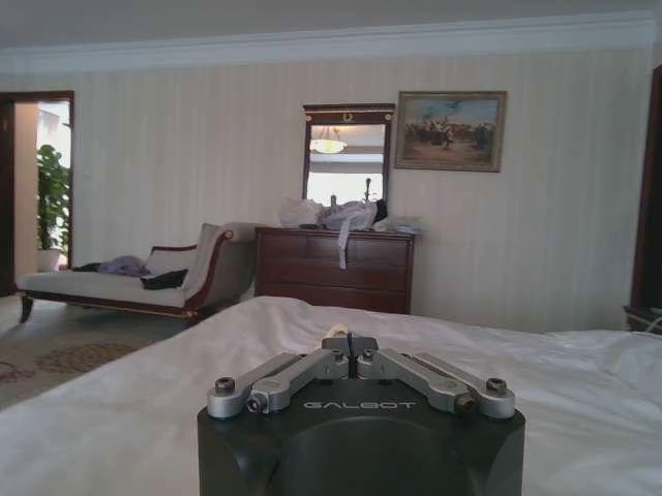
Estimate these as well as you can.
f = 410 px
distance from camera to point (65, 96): 3.94 m.
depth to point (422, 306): 3.28 m.
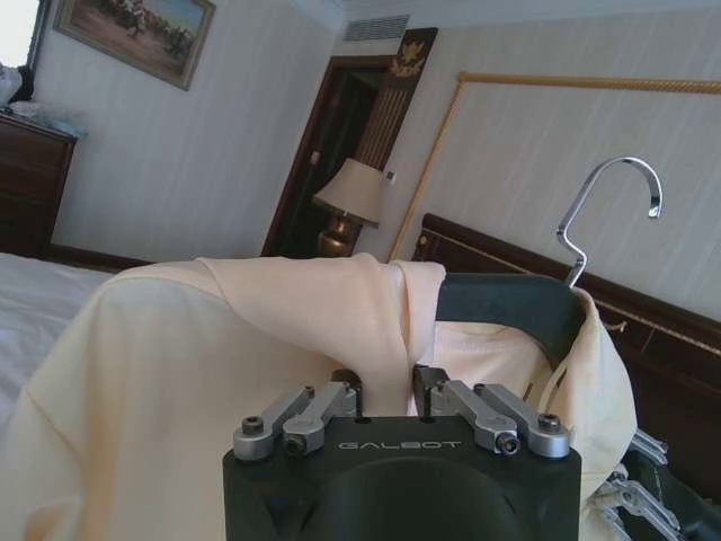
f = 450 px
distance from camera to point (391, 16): 3.11 m.
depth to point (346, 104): 3.70 m.
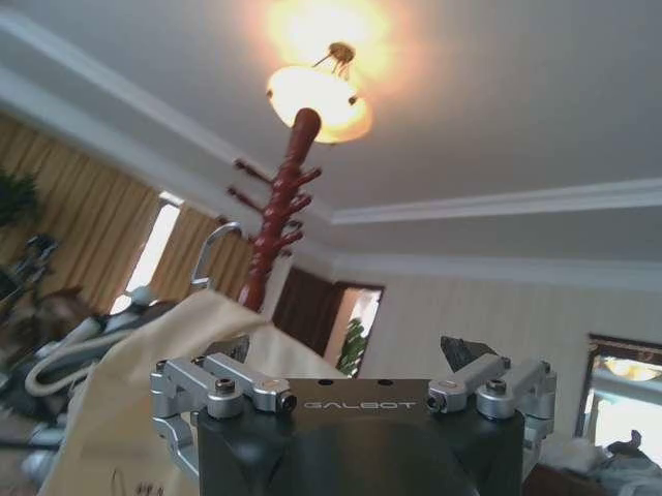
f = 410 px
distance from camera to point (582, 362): 3.16 m.
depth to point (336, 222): 4.54 m.
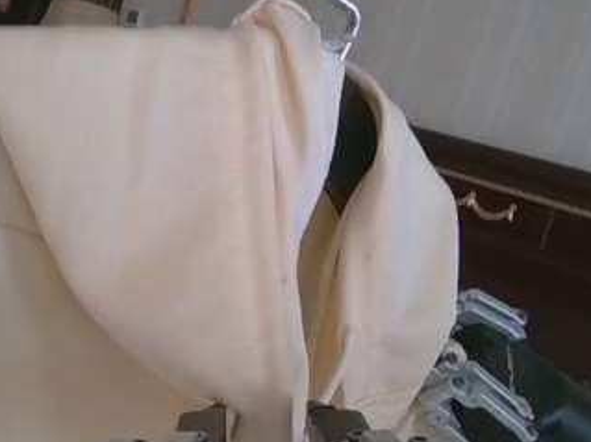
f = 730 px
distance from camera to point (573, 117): 1.74 m.
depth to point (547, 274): 1.72 m.
